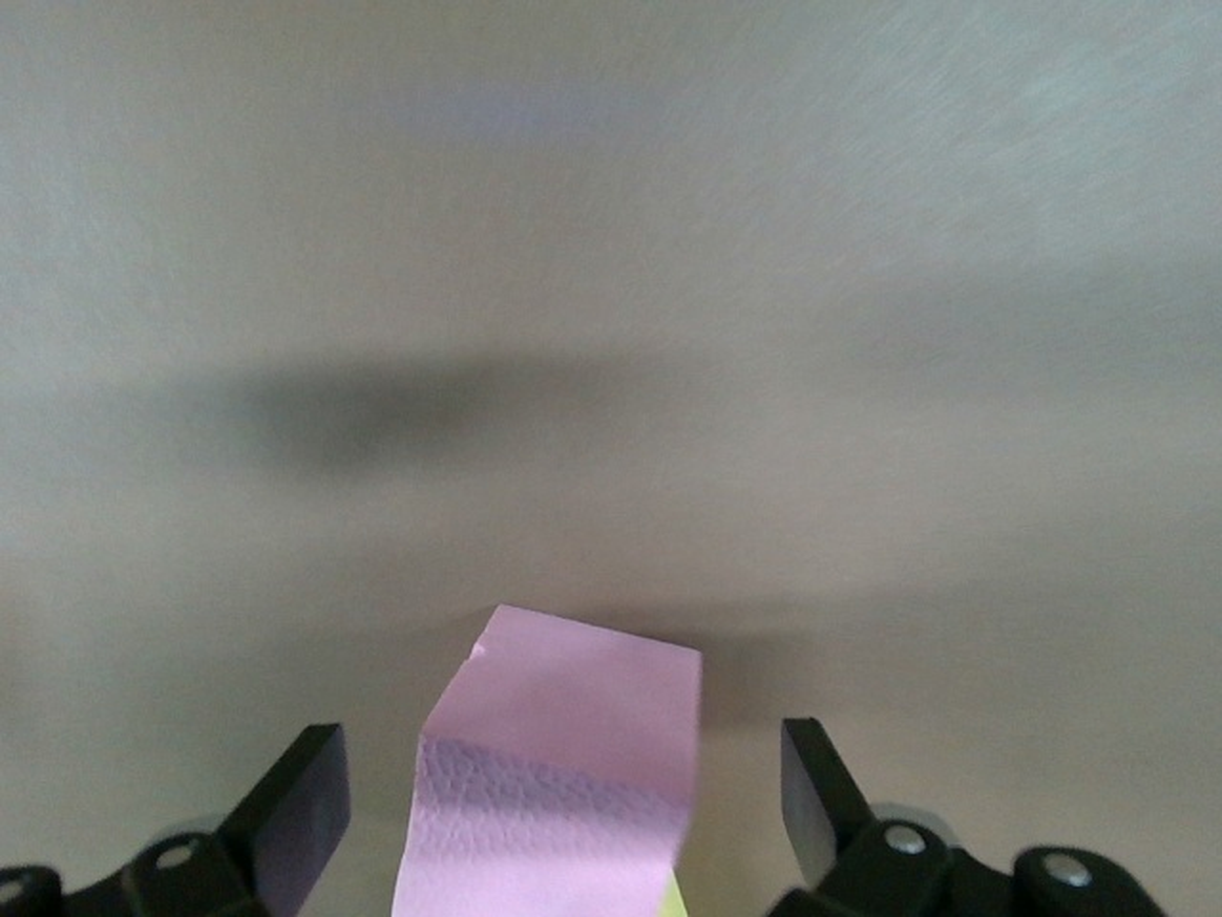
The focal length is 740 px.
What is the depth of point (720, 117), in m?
0.169
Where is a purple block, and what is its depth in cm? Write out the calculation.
Location: (554, 797)
Opposite edges: (419, 756), (694, 800)
Apparent size = √((694 − 419)² + (800 − 756)²) = 278 px
Physical size ≈ 5.5 cm
Depth = focal length × physical size / apparent size = 740 × 5.5 / 278 = 14.6 cm
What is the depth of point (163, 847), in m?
0.103
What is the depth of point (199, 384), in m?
0.204
